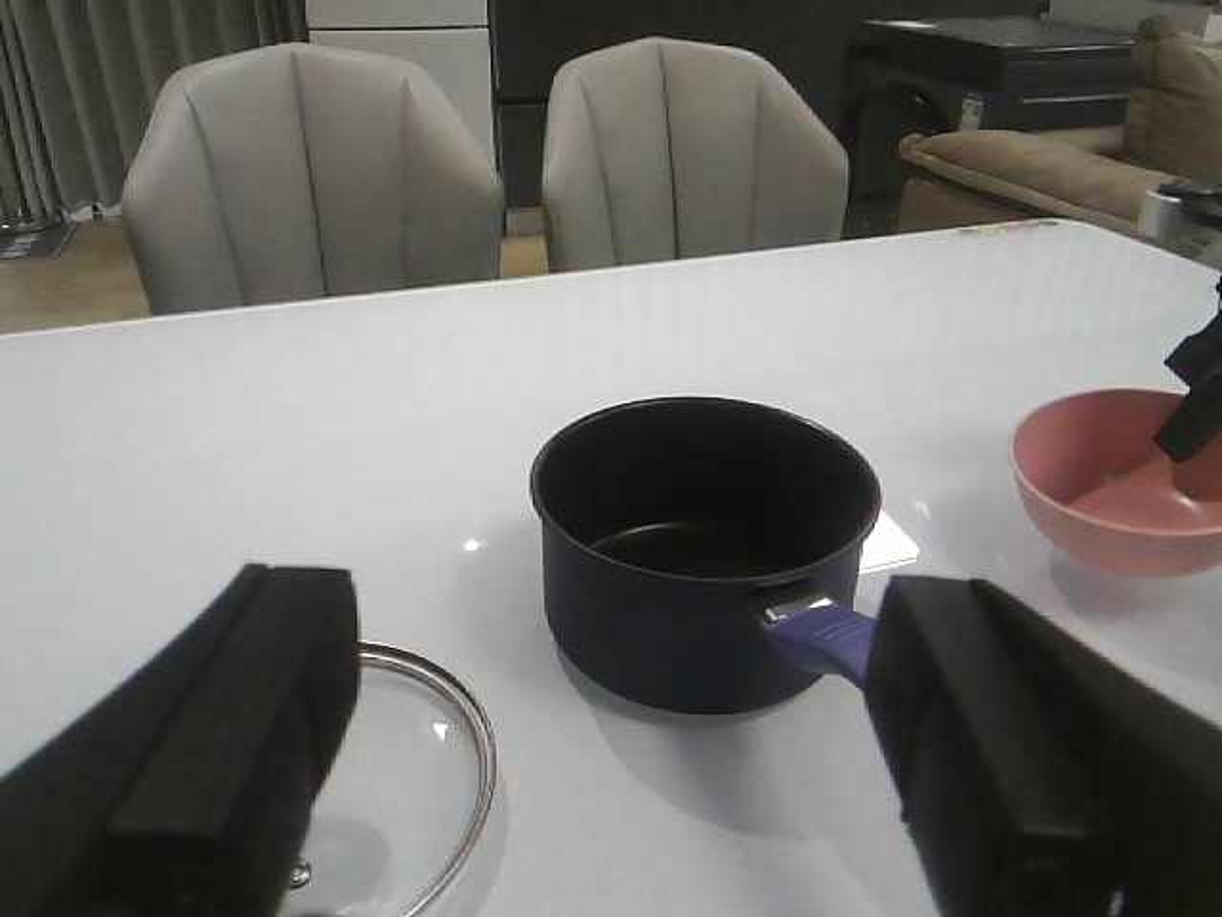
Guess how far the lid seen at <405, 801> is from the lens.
399 millimeters
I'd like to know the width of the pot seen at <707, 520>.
145 millimeters
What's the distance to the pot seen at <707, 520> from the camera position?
550 millimeters
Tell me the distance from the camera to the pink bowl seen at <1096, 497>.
562 millimeters
